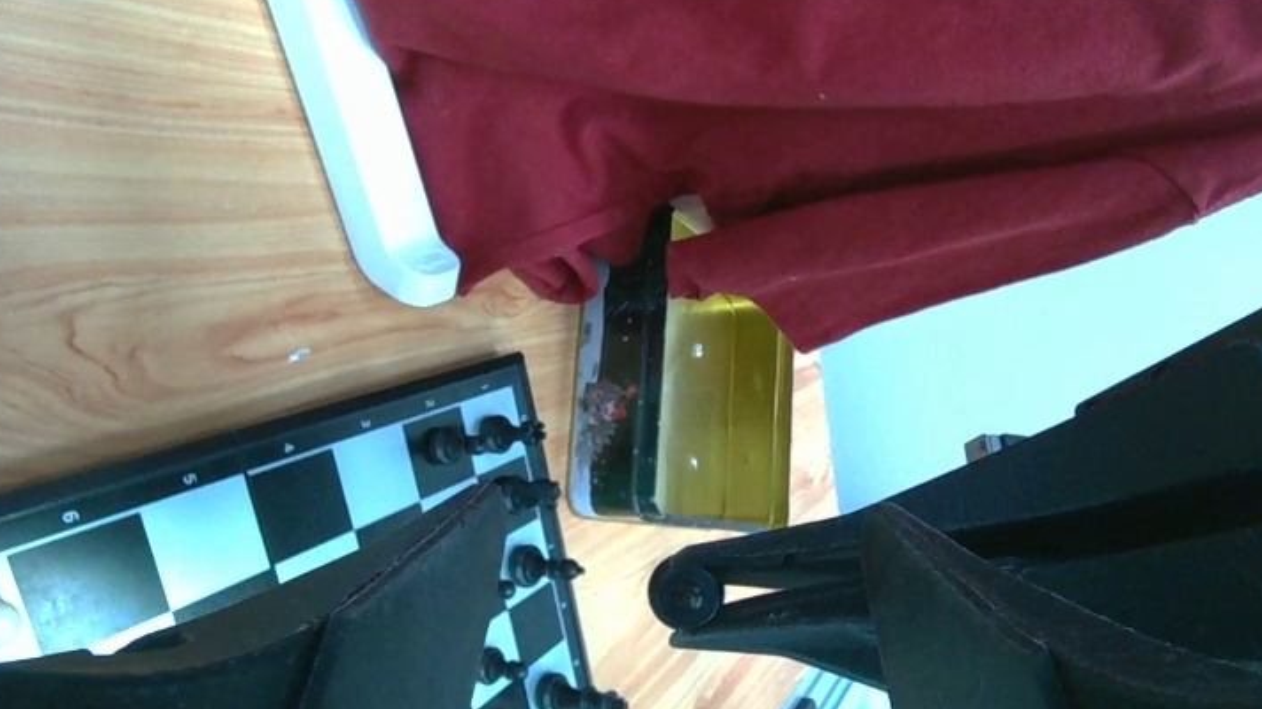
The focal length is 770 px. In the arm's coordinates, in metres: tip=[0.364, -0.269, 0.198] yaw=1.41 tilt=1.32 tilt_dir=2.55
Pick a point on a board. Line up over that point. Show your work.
Board: pixel (133, 546)
Going straight down, the gripper lands at: (220, 516)
Error right in the picture ≈ -0.024 m
Error up in the picture ≈ -0.010 m
Picture right, in the arm's axes = (cos(yaw), sin(yaw)) = (cos(1.41), sin(1.41)) = (0.160, 0.987)
Picture up, in the arm's axes = (-sin(yaw), cos(yaw)) = (-0.987, 0.160)
Move = error right * picture right + error up * picture up = -0.024 * (0.160, 0.987) + (-0.010) * (-0.987, 0.160) = (0.006, -0.025) m
Target = tip + move = (0.364, -0.269) + (0.006, -0.025) = (0.370, -0.294) m
Distance to move = sqrt(0.006^2 + (-0.025)^2) = 0.026 m
Already lined up (within 0.02 m)? 0.026 >= 0.02, so no
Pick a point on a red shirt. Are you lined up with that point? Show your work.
Red shirt: pixel (942, 133)
Going straight down, the gripper lands at: (220, 516)
Error right in the picture ≈ 0.156 m
Error up in the picture ≈ 0.155 m
Picture right, in the arm's axes = (cos(yaw), sin(yaw)) = (cos(1.41), sin(1.41)) = (0.160, 0.987)
Picture up, in the arm's axes = (-sin(yaw), cos(yaw)) = (-0.987, 0.160)
Move = error right * picture right + error up * picture up = 0.156 * (0.160, 0.987) + 0.155 * (-0.987, 0.160) = (-0.128, 0.179) m
Target = tip + move = (0.364, -0.269) + (-0.128, 0.179) = (0.236, -0.090) m
Distance to move = sqrt((-0.128)^2 + 0.179^2) = 0.220 m
Lined up (within 0.02 m)? 0.220 >= 0.02, so no
